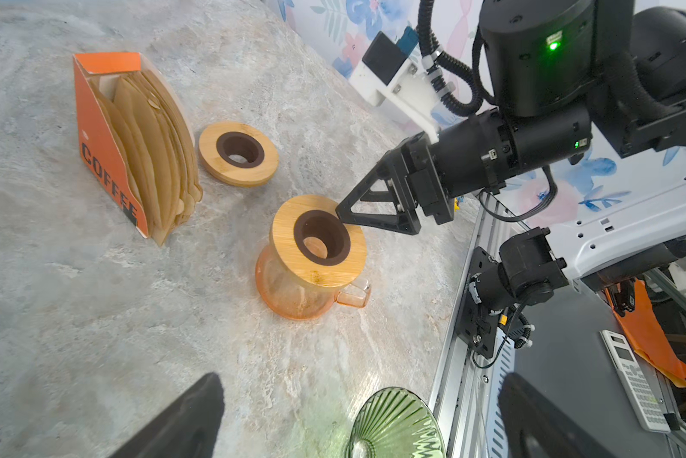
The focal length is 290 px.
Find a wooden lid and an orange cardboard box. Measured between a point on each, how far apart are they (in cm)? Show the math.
Wooden lid: pixel (307, 216), depth: about 29.4 cm
Orange cardboard box: pixel (101, 155), depth: about 27.7 cm
Gap in the image plane: about 20.3 cm
Depth gap = 29.4 - 27.7 = 1.7 cm
Straight-line distance = sqrt(gap in the image plane^2 + depth gap^2) = sqrt(20.3^2 + 1.7^2) = 20.4 cm
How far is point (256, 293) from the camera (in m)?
0.332
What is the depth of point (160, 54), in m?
0.447
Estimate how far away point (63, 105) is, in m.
0.335
